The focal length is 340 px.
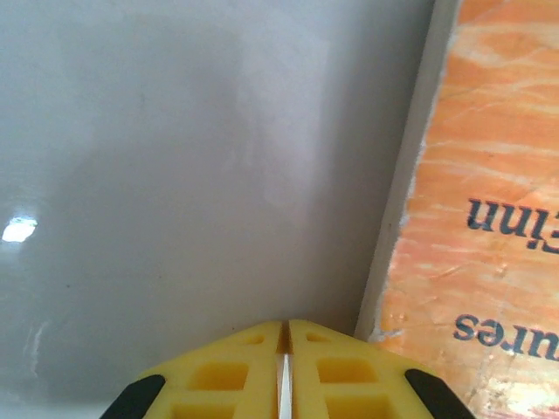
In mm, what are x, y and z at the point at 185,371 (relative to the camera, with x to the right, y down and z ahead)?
(-18, 31, 65)

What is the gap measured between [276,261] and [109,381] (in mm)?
48

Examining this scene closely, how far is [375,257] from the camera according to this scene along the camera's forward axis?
8.4cm

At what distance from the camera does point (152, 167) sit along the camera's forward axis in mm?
67

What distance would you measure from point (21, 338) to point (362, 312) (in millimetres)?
74

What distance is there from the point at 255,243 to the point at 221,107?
0.031 m

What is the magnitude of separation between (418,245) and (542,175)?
1.02 inches

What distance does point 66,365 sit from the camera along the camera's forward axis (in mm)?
75

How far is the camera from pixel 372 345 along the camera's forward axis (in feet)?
0.238

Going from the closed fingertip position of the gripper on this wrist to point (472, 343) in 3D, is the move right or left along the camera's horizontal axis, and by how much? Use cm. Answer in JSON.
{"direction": "right", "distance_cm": 3.8}

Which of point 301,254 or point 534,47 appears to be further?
point 301,254

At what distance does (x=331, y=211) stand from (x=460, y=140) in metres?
0.031

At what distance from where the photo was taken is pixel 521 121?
0.204 feet

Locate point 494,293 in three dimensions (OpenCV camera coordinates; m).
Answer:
(0.043, 0.017, 0.068)

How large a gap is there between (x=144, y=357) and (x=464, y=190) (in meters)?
0.078

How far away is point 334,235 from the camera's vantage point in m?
0.085

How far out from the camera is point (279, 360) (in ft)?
0.236

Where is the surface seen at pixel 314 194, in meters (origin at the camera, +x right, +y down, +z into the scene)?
(0.008, -0.003, 0.079)

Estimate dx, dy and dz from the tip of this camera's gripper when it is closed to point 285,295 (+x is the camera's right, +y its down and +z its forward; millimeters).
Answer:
(0, -13, -7)

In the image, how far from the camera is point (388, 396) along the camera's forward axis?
0.186 feet

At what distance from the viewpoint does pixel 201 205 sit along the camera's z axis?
2.84 inches

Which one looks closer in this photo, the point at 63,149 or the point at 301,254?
the point at 63,149

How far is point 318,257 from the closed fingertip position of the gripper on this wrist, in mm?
26
